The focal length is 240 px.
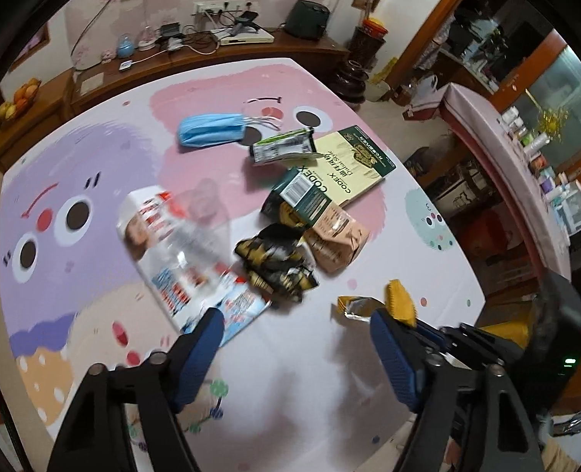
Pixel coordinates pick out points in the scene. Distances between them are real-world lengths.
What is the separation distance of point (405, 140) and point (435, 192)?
0.572 meters

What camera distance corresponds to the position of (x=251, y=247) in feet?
0.614

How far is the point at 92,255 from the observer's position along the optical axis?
0.184m

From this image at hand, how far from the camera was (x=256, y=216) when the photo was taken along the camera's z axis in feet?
0.823

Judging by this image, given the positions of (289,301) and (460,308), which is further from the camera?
(460,308)

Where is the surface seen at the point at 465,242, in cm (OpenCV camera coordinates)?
(111.2, 2.3, 120.8)

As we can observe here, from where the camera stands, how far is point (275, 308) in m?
0.217

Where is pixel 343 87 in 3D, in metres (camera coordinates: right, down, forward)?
(0.348, -1.006, 1.340)

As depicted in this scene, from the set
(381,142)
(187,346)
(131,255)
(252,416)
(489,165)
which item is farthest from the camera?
(489,165)

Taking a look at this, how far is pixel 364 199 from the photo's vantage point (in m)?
0.302

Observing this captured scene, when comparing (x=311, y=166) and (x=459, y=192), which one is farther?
(x=459, y=192)

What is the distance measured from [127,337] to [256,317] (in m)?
0.130

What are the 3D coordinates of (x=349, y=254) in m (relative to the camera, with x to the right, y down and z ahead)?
(0.057, 0.018, 0.224)

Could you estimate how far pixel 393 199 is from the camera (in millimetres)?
319

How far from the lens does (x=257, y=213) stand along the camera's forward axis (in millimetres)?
253

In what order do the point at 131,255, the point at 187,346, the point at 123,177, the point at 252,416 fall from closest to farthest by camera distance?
1. the point at 187,346
2. the point at 252,416
3. the point at 131,255
4. the point at 123,177

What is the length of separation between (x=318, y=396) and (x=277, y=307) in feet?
0.329

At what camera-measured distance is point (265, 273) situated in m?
0.186

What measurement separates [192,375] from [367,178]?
10.75 inches

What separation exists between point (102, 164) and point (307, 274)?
289 millimetres

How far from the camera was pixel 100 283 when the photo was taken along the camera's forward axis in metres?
0.177

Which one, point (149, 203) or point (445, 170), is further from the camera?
point (445, 170)

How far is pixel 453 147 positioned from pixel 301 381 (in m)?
1.444
